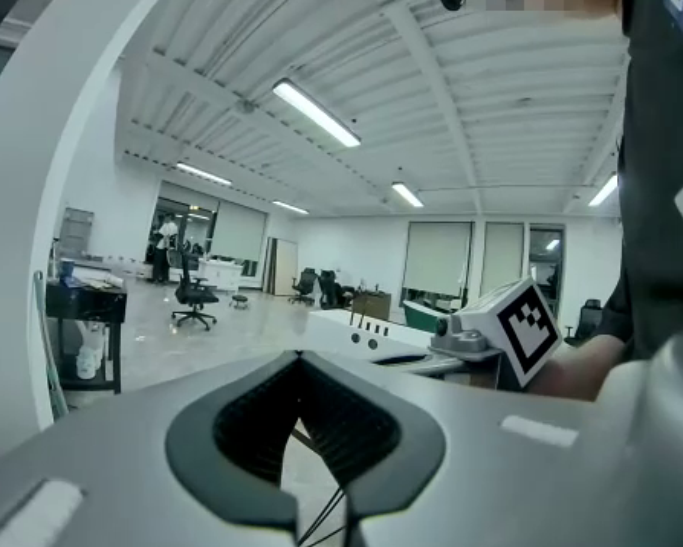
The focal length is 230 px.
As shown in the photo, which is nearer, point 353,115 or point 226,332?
point 353,115

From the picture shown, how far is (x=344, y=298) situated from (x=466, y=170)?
3171 millimetres

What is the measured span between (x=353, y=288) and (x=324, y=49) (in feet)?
14.78

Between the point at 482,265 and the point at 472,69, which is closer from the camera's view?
the point at 472,69

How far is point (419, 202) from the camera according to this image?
4.07 metres

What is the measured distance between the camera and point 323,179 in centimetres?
427.1

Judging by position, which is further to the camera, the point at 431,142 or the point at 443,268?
the point at 443,268

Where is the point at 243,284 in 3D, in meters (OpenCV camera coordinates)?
(-2.240, 0.307, 5.014)

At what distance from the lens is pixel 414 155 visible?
3.05m

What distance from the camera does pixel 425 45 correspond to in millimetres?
1209

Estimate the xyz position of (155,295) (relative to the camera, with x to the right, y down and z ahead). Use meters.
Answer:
(-3.419, 0.527, 3.440)

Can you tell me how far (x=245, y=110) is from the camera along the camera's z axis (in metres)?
1.71

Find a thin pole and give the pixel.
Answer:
(40, 300)

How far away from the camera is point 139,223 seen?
385.2 centimetres

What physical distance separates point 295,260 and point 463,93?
4.64 m

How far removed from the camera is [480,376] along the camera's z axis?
16.5 centimetres

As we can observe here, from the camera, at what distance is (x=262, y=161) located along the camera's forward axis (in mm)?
3639

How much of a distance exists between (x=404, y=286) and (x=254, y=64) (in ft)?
16.10
